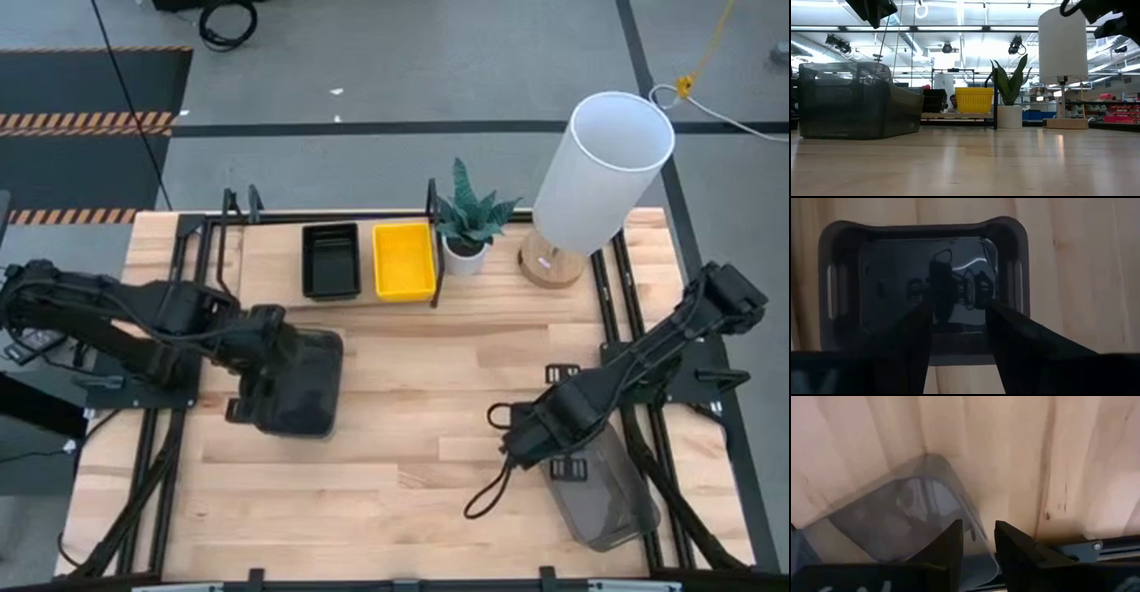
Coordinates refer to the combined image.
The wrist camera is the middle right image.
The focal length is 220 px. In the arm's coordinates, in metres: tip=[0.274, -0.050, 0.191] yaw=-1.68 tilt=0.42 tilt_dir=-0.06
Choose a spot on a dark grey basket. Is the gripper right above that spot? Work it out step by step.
Dark grey basket: at (921, 282)
Where the gripper would land: (954, 296)
Error right in the picture ≈ -0.046 m
Error up in the picture ≈ 0.020 m
Picture right, in the arm's axes = (cos(yaw), sin(yaw)) = (cos(-1.68), sin(-1.68)) = (-0.109, -0.994)
Picture up, in the arm's axes = (-sin(yaw), cos(yaw)) = (0.994, -0.109)
Move = error right × picture right + error up × picture up = -0.046 × (-0.109, -0.994) + 0.020 × (0.994, -0.109) = (0.025, 0.044) m
New position = tip + move = (0.274, -0.050) + (0.025, 0.044) = (0.299, -0.006) m
Length of the move = √(0.025² + 0.044²) = 0.051 m
Lined up (within 0.02 m)? 0.051 ≥ 0.02, so no
